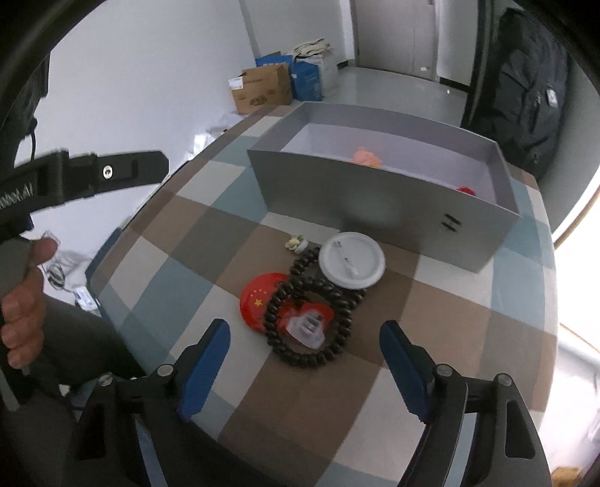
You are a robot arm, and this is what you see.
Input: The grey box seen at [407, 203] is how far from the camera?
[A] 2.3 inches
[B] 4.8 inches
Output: B
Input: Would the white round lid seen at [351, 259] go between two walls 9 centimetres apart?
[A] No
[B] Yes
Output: B
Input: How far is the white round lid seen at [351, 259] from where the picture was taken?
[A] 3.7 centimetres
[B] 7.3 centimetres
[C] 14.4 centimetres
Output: C
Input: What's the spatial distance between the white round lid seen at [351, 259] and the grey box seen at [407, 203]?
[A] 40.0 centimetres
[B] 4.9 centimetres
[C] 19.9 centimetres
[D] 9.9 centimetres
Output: B
